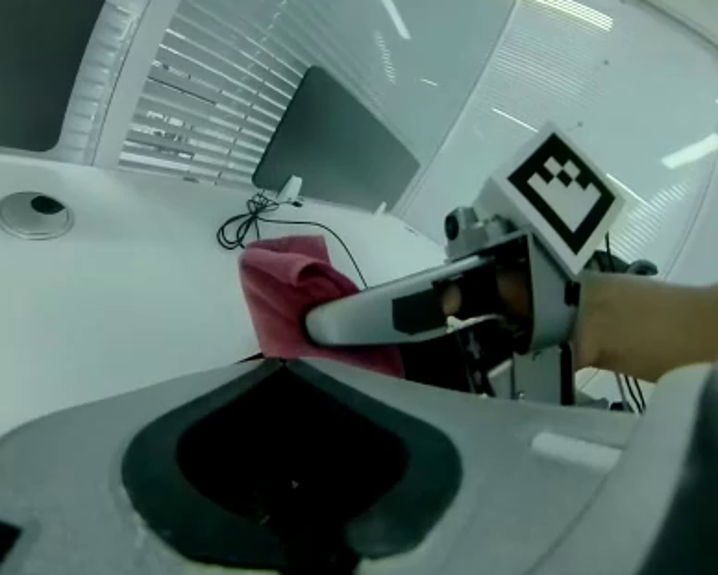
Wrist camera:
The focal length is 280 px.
Is the spot at (506, 73) nearer to the point the photo was taken from than the spot at (136, 235)? Answer yes or no.
Answer:
No
How far back from the lens is the spot at (496, 43)? A rough figure will do. Tell me briefly.
Answer:
The spot at (496, 43) sits about 100 cm away.
the camera and the spot at (210, 158) more than 60 cm apart? Answer yes or no.
Answer:
No
